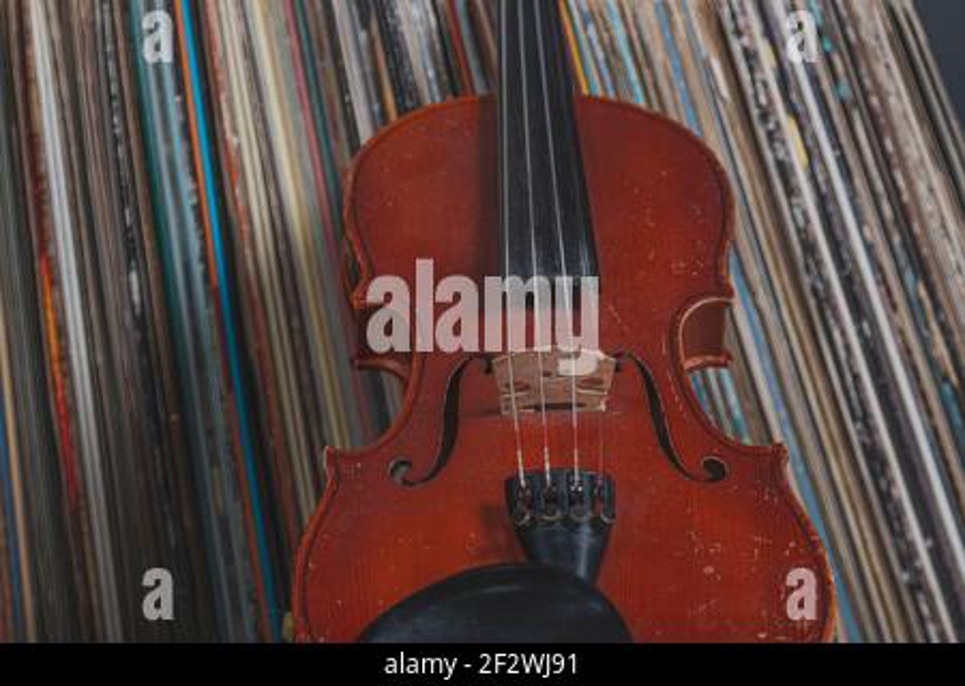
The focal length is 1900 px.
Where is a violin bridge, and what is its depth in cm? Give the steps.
Location: (554, 380)
Edges: (496, 380), (612, 378)
Apparent span = √((612 - 496)² + (380 - 378)²) = 116 px
Real span ≈ 4.6 cm
Distance from the camera = focal length · real span / apparent span = 1900 · 4.6 / 116 = 75.3 cm
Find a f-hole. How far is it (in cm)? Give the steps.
Location: (447, 431)
Edges: (408, 487), (481, 356)
Apparent span = √((481 - 408)² + (487 - 356)²) = 150 px
Real span ≈ 5.8 cm
Distance from the camera = focal length · real span / apparent span = 1900 · 5.8 / 150 = 73.5 cm
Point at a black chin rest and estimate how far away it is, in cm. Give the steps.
Location: (502, 609)
Edges: (365, 631), (612, 607)
Apparent span = √((612 - 365)² + (631 - 607)²) = 248 px
Real span ≈ 8.6 cm
Distance from the camera = focal length · real span / apparent span = 1900 · 8.6 / 248 = 65.9 cm
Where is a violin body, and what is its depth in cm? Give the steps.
Location: (637, 438)
Edges: (440, 108), (667, 639)
Apparent span = √((667 - 440)² + (639 - 108)²) = 577 px
Real span ≈ 22.4 cm
Distance from the camera = focal length · real span / apparent span = 1900 · 22.4 / 577 = 73.8 cm
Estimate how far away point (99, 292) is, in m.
0.939
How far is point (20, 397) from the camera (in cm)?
91.9
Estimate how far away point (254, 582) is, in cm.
90.0
